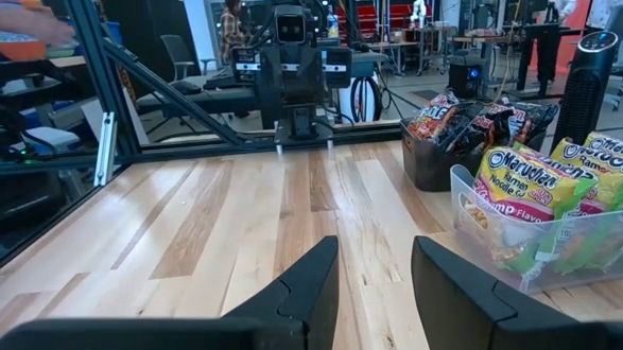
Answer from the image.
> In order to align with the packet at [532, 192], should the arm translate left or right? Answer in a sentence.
The side of the gripper that the packet at [532, 192] is on is the right.
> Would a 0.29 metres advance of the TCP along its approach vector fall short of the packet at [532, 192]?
No
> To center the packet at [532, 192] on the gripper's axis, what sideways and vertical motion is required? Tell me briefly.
Move 0.153 metres to the right and 0.048 metres down.
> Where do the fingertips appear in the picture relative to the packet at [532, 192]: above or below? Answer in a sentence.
In the picture, the fingertips are below the packet at [532, 192].
